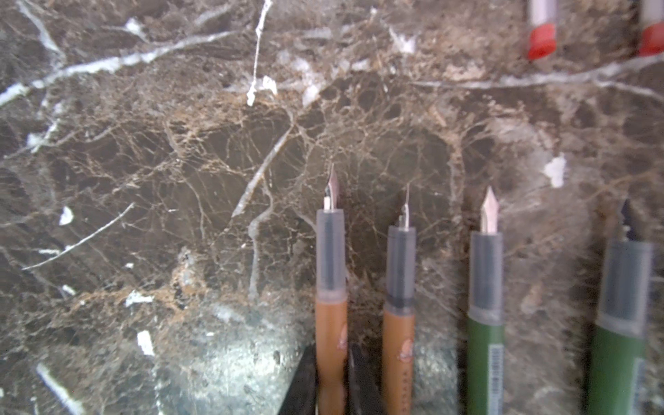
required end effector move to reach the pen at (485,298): Right: 59 millimetres / up: 21 millimetres / forward: 1 millimetre.
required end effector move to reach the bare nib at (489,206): Right: 60 millimetres / up: 49 millimetres / forward: 14 millimetres.
